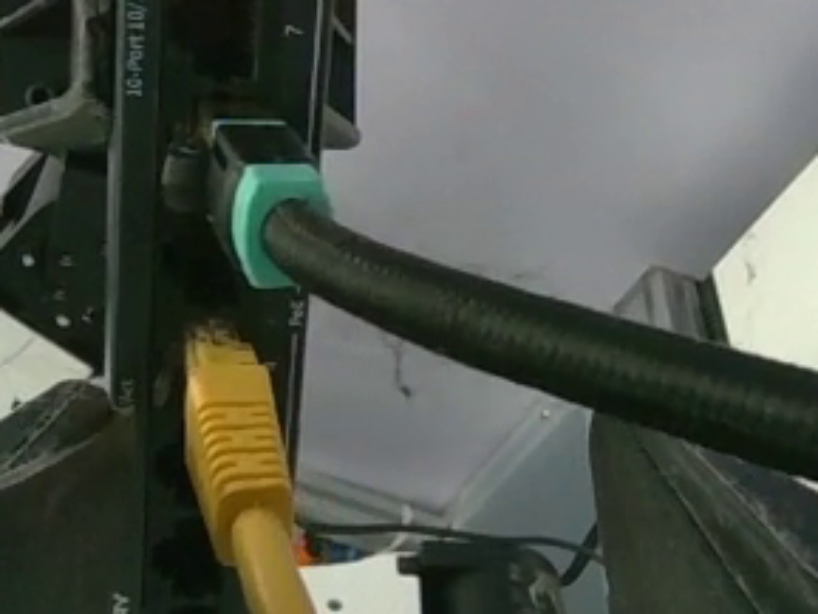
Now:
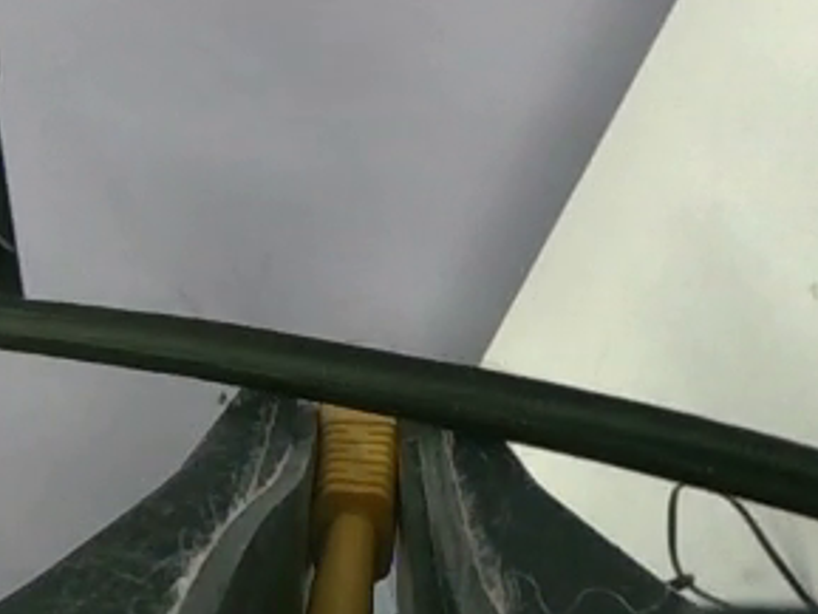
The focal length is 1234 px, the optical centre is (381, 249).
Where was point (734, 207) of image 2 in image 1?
out of view
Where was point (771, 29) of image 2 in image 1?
out of view
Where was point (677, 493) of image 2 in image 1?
out of view
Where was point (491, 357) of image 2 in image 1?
[782, 206]
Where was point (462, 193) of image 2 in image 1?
[790, 14]
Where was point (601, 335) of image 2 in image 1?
out of view
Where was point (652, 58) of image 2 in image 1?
out of view
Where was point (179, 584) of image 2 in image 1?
on the gripper
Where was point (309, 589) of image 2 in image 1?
on the gripper
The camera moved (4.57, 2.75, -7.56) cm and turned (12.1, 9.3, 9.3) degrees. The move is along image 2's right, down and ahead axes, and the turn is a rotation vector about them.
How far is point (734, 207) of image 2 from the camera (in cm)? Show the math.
Same point in image 1: out of view, so can't triangulate
Depth by eye: about 58.8 cm
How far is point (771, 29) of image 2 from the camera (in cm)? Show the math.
Same point in image 1: out of view, so can't triangulate
Depth by eye: about 60.0 cm
